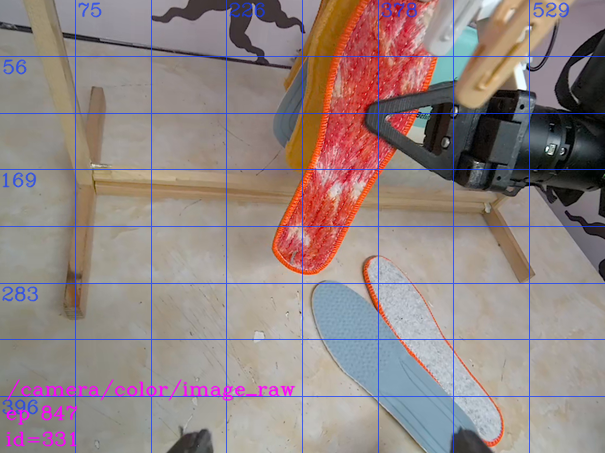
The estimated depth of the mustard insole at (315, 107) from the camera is 27 cm.
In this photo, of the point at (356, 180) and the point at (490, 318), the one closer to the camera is the point at (356, 180).
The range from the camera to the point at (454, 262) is 53 cm.
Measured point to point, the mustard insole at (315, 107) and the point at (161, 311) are 23 cm apart.
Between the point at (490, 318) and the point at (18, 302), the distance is 53 cm.
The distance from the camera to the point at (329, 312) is 41 cm.
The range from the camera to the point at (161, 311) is 35 cm.
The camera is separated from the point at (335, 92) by 26 cm.
